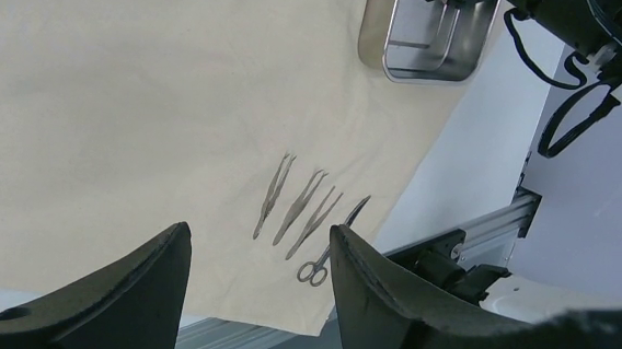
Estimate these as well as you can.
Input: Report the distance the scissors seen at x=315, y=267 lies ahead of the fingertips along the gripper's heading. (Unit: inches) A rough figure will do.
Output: 7
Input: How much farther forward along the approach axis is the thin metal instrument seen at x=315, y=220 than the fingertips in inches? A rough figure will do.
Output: 8
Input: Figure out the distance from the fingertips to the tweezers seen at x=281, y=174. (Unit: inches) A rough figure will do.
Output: 12
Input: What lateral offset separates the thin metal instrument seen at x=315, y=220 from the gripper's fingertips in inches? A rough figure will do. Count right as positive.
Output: 2
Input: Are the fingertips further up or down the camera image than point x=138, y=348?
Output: up
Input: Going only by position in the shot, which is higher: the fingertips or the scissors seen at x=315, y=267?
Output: the fingertips
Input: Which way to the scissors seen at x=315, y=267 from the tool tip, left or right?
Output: right
